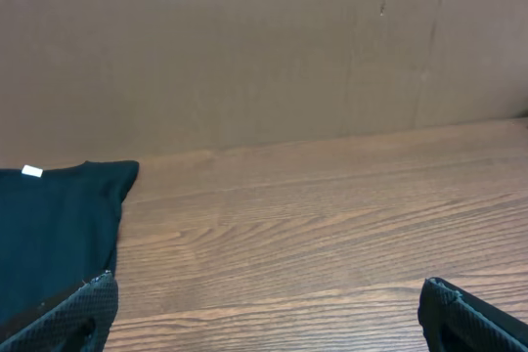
Prompt: How far left/right must the TCP travel to sit in line with the dark fabric at pixel (38, 223)?
A: left 0.27 m
B: right 0.27 m
Response: A

Prompt: How far in front of the tool tip does the dark fabric at pixel (38, 223) sit along the gripper's pointing direction, ignoring sideways offset?
A: 0.52 m
B: 0.16 m
C: 0.24 m
D: 0.35 m
Response: C

